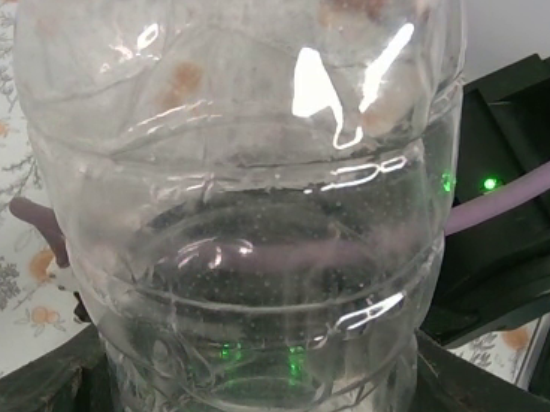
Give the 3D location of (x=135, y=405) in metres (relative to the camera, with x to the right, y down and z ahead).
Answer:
(-0.019, 0.027, 0.077)

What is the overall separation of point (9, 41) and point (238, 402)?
23.31 inches

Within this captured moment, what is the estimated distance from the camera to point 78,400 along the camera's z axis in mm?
88

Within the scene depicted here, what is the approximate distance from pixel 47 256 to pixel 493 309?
363mm

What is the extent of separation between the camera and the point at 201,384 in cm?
7.4

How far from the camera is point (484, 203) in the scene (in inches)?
7.24

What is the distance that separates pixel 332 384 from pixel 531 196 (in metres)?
0.13

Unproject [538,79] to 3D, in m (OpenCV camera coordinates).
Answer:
(0.092, -0.044, 0.210)

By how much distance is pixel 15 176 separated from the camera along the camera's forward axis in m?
0.49

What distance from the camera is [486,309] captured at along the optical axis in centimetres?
20.5

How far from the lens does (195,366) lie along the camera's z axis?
75 mm

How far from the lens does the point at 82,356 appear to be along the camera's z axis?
10.3 cm

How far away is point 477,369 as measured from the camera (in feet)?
0.32

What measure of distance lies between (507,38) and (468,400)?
76.6 cm

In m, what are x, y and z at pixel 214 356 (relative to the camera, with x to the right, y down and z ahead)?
(-0.008, 0.020, 0.075)

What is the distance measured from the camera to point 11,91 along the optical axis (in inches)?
21.24
